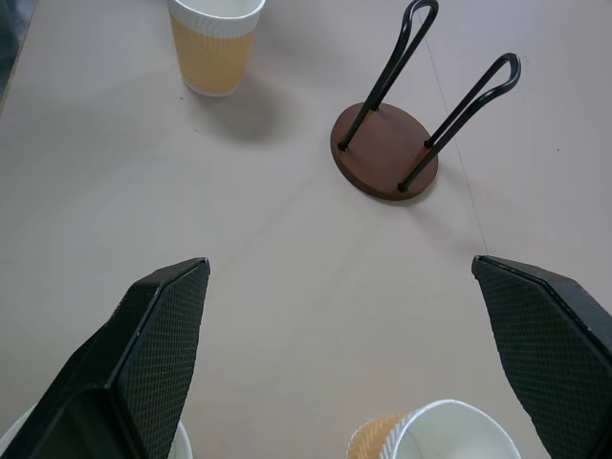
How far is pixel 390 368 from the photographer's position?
0.863 ft

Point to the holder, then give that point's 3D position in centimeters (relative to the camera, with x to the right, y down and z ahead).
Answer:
[384,147], at (7.6, -7.3, 34.1)

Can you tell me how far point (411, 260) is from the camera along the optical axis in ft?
1.007

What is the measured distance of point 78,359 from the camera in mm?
61

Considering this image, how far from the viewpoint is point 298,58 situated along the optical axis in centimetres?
36.3

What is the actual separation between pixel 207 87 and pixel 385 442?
28.1 cm

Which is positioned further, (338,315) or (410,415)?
(338,315)

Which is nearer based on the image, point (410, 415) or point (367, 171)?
point (410, 415)

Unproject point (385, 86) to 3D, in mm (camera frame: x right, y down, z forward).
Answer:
(71, -118, 314)

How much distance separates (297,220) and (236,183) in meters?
0.055

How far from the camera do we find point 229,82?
31.5 centimetres

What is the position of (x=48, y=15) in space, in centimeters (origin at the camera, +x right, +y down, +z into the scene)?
(-20.2, -17.1, 29.9)

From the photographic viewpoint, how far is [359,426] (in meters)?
0.244

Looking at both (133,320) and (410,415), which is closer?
(133,320)

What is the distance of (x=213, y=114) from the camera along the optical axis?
0.309 m

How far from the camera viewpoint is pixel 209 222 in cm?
26.9

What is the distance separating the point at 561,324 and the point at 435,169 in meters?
0.300
